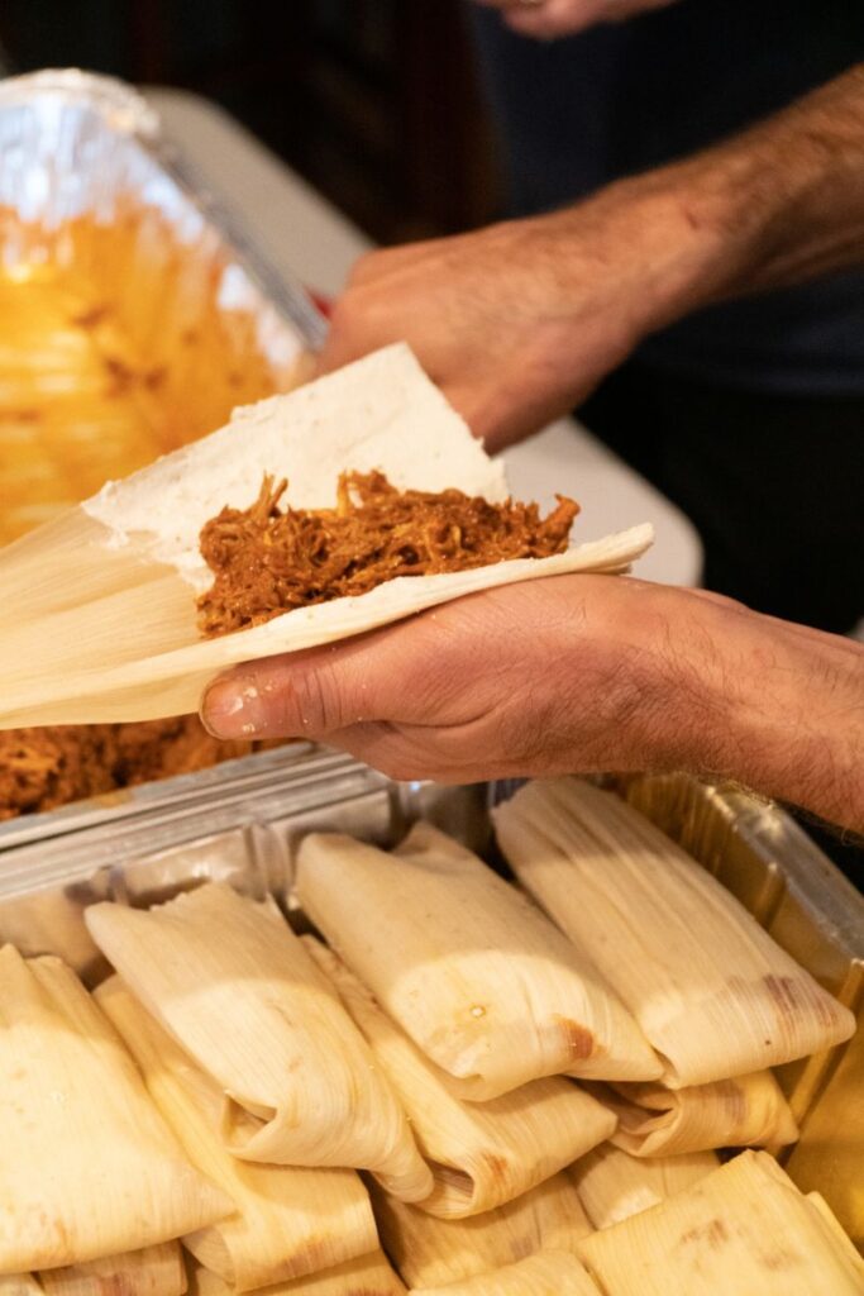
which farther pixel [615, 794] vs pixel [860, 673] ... pixel [615, 794]
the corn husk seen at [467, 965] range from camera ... 54 centimeters
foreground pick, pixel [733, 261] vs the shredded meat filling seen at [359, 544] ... the shredded meat filling seen at [359, 544]
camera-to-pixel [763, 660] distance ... 52 centimeters
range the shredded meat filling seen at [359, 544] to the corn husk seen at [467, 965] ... 13 centimeters
